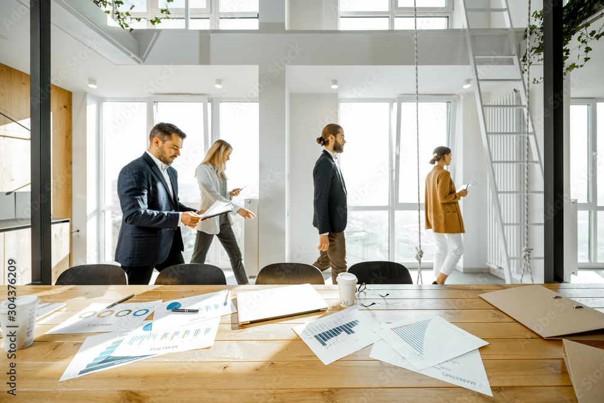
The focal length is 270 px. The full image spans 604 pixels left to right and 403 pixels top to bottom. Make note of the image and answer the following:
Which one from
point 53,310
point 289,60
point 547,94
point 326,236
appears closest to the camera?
point 53,310

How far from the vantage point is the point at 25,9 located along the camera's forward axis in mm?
2141

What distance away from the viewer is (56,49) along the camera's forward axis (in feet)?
8.58

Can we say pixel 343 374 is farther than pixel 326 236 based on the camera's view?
No

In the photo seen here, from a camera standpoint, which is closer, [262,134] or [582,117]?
[262,134]

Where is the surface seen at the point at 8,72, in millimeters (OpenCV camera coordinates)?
(-3209, -1414, 2933)

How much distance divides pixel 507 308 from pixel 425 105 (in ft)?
11.9

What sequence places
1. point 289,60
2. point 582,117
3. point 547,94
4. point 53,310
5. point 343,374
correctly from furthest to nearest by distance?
point 582,117 > point 289,60 > point 547,94 > point 53,310 > point 343,374

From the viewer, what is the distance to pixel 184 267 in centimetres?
158

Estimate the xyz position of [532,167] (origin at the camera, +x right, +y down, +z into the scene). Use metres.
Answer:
(2.57, -0.38, 2.97)

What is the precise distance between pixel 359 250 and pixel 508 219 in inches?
79.7

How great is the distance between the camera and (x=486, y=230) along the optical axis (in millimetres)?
3887

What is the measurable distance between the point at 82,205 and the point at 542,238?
5765 mm

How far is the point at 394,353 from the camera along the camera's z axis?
0.80 meters

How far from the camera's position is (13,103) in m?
2.97

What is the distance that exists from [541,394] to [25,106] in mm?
4773

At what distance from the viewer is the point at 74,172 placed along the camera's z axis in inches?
146

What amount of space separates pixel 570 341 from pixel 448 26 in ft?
14.0

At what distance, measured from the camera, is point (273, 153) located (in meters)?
2.92

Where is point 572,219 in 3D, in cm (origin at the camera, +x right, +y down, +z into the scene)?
(324, 22, 319)

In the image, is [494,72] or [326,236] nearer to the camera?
[326,236]

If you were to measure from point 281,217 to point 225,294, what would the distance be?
1.78 m

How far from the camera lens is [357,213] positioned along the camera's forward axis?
4032 millimetres
